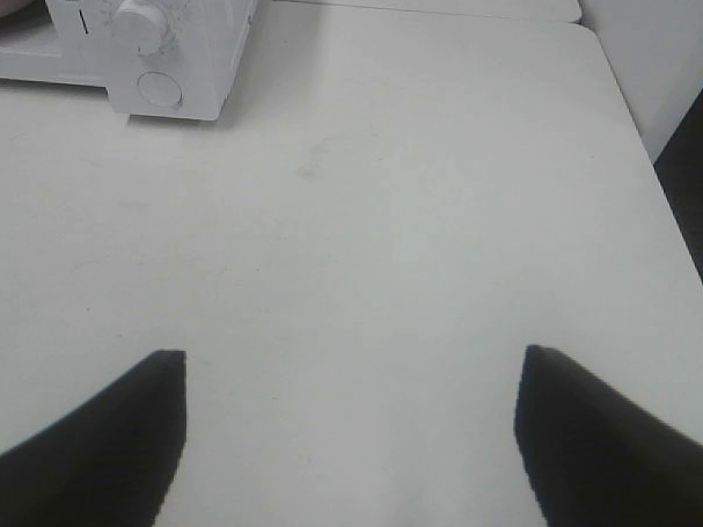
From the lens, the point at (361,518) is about 0.33 meters away.
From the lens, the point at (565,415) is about 0.10 meters away.
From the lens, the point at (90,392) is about 0.37 meters away.
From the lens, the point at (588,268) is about 0.45 meters away.
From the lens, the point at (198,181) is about 0.49 meters away.
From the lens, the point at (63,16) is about 0.44 meters away.
